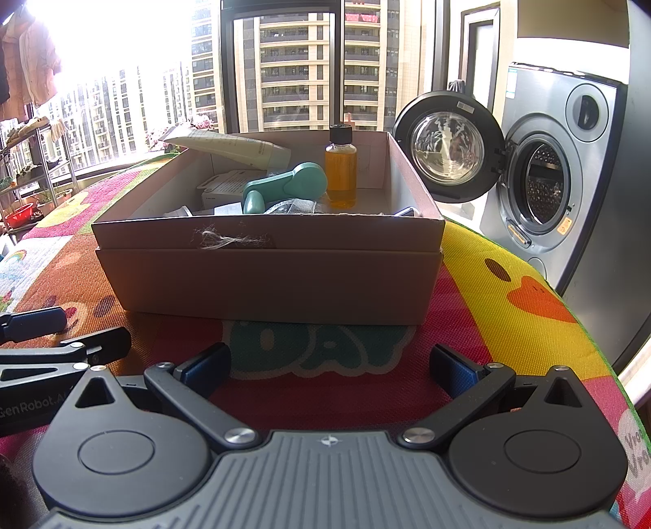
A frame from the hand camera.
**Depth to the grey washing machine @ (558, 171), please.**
79.3 centimeters.

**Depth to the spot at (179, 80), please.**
156.4 centimeters.

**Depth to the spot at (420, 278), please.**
14.7 centimeters.

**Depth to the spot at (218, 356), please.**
11.4 centimeters.

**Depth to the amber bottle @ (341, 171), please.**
26.1 centimeters.

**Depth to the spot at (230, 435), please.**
5.6 centimeters.

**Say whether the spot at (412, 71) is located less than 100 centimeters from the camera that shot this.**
No.

